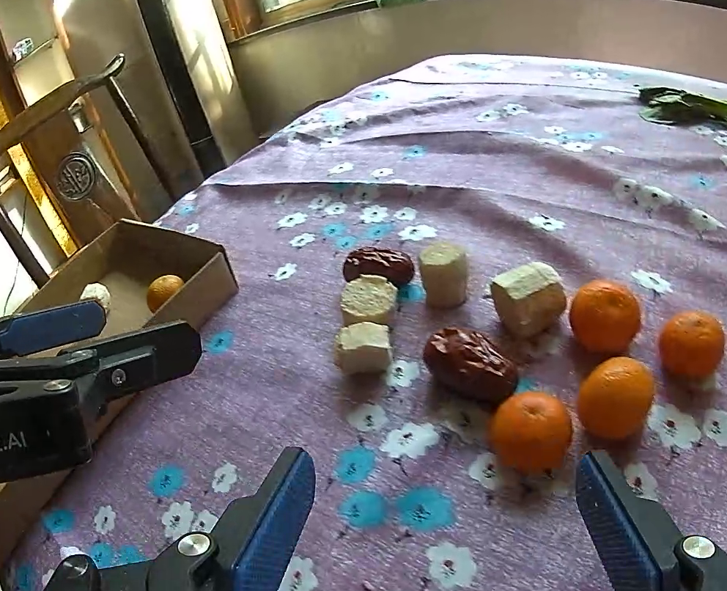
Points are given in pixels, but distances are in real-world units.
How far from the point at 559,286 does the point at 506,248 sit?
0.077 metres

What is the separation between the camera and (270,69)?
186.9 centimetres

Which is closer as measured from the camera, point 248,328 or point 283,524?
point 283,524

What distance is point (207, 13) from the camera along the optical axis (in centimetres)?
163.2

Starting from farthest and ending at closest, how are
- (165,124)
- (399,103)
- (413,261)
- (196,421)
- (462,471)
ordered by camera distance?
(165,124)
(399,103)
(413,261)
(196,421)
(462,471)

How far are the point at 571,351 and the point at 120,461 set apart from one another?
0.892ft

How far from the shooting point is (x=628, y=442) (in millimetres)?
158

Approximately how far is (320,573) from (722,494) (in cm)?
17.1

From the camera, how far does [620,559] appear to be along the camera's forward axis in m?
0.068

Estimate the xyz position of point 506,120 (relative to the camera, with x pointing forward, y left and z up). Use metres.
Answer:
(0.449, -0.148, 0.194)

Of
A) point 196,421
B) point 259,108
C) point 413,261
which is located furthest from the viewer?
point 259,108

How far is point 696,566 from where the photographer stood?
0.170 feet

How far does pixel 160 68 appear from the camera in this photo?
1.657m

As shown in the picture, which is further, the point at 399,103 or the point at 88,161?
the point at 88,161

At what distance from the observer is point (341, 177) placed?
43.4 cm

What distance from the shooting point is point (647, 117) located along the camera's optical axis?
39.2 centimetres

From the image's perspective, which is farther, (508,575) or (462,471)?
(462,471)

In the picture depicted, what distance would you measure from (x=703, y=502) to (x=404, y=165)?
371mm

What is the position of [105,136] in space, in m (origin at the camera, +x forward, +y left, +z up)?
(1.745, 1.220, 0.741)

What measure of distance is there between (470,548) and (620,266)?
0.595 feet

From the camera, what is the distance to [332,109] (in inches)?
23.71

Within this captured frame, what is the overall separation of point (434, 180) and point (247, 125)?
1837 millimetres

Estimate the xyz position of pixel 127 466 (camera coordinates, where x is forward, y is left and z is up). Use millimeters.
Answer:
(235, 149, -99)
